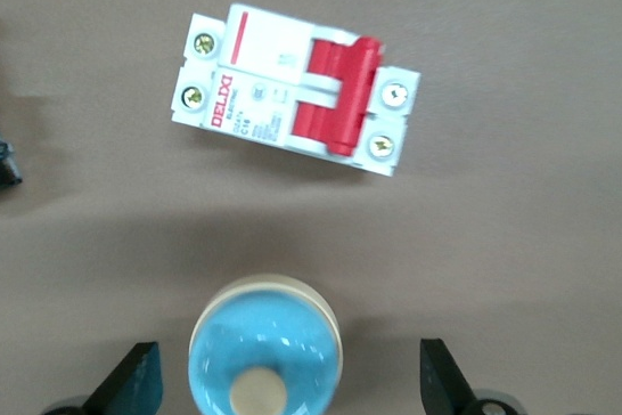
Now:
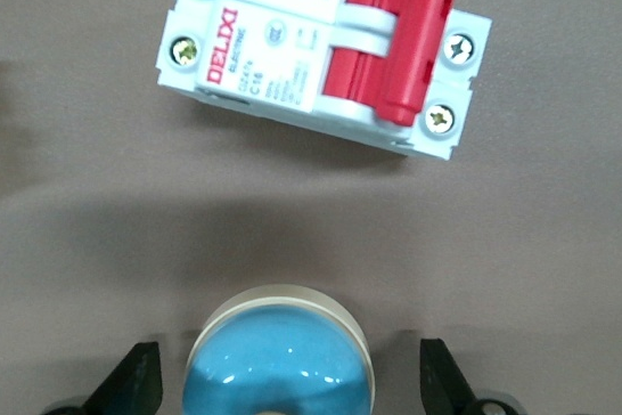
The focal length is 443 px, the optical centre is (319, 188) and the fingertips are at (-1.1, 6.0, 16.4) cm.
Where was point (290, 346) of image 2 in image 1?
[274, 321]
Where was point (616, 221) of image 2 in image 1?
[537, 222]
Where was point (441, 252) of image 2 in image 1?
[396, 247]
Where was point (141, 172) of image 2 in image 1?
[153, 184]
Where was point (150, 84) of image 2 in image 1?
[161, 115]
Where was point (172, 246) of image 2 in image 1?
[178, 244]
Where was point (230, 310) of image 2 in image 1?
[225, 295]
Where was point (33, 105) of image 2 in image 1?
[66, 131]
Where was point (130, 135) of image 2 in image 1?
[145, 154]
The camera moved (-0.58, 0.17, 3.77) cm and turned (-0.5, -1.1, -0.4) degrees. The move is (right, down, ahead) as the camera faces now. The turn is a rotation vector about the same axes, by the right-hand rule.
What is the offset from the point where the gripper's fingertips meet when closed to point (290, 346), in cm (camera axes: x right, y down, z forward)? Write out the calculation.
Match in image 1: (274, 321)
Lens distortion: small
Without the rotation = (274, 321) rotated by (0.5, 1.1, 0.4) degrees = (282, 316)
Shift in y = 316 − 346 = -30 px
Pixels from centre = 316 − 188 = 128 px
Depth = (focal length × move down − pixels from centre × move ahead) ÷ shift = (443 × 0.17 − 128 × 3.77) ÷ (-30) = (75.31 − 482.56) ÷ (-30) = -407.25 ÷ (-30) = 13.6 cm
Right of the camera = (x − centre x) × depth ÷ focal length = (290 − 319) × 13.6 ÷ 443 = -0.9 cm
Down from the camera = (y − centre y) × depth ÷ focal length = (346 − 188) × 13.6 ÷ 443 = 4.9 cm
Offset = (right, down, depth) − fingertips = (-0.9, 4.9, 13.6) − (-1.1, 6.0, 16.4) = (0.2, -1.1, -2.8) cm
Between the fingers? maybe
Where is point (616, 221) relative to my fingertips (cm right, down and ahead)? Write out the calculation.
Match in image 1: (537, 222)
Lens distortion: small
Without the rotation = (537, 222) rotated by (0.5, 1.1, 0.4) degrees = (547, 220)
Shift in x = 547 − 616 = -69 px
Pixels from centre = 547 − 319 = 228 px
Depth = (focal length × move right − pixels from centre × move ahead) ÷ shift = (443 × (-0.58) − 228 × 3.77) ÷ (-69) = (-256.94 − 859.56) ÷ (-69) = -1116.5 ÷ (-69) = 16.2 cm
Right of the camera = (x − centre x) × depth ÷ focal length = (616 − 319) × 16.2 ÷ 443 = 10.9 cm
Down from the camera = (y − centre y) × depth ÷ focal length = (221 − 188) × 16.2 ÷ 443 = 1.2 cm
Offset = (right, down, depth) − fingertips = (10.9, 1.2, 16.2) − (-1.1, 6.0, 16.4) = (12.0, -4.8, -0.2) cm
Between the fingers? no
